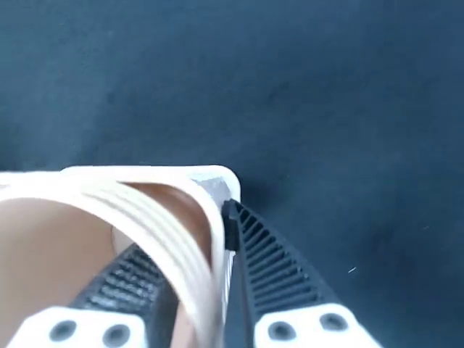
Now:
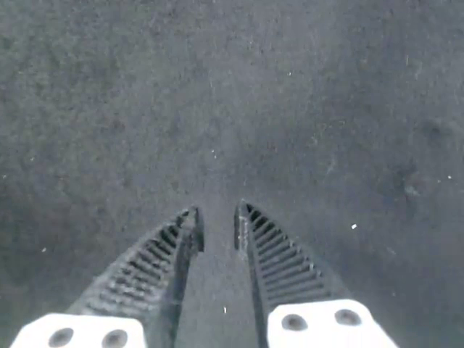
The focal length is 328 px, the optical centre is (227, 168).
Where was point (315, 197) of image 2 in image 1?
[323, 242]
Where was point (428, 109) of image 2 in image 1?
[398, 173]
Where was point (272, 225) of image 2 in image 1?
on the gripper
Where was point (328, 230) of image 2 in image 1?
[335, 264]
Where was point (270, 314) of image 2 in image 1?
on the gripper
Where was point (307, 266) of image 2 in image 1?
on the gripper
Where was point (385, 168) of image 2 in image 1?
[370, 218]
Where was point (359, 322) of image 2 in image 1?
on the gripper
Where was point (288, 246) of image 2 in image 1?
on the gripper
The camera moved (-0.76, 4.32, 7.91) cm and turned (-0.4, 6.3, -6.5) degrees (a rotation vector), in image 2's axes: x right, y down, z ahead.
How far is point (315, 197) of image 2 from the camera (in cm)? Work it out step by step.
In image 1: (323, 242)
Lens distortion: small
Without the rotation = (323, 242) rotated by (0.4, -6.3, 6.5) degrees = (276, 246)
Parallax in y = 246 − 197 = 49 px
Pixels from centre = 246 − 168 = 78 px
Depth = (focal length × move down − pixels from centre × move ahead) ÷ parallax = (328 × 4.32 − 78 × 7.91) ÷ 49 = (1416.96 − 616.98) ÷ 49 = 799.98 ÷ 49 = 16.3 cm
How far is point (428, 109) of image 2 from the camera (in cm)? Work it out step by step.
In image 1: (398, 173)
Lens distortion: small
Without the rotation = (398, 173) rotated by (0.4, -6.3, 6.5) degrees = (353, 187)
Parallax in y = 187 − 109 = 78 px
Pixels from centre = 187 − 168 = 19 px
Depth = (focal length × move down − pixels from centre × move ahead) ÷ parallax = (328 × 4.32 − 19 × 7.91) ÷ 78 = (1416.96 − 150.29) ÷ 78 = 1266.67 ÷ 78 = 16.2 cm
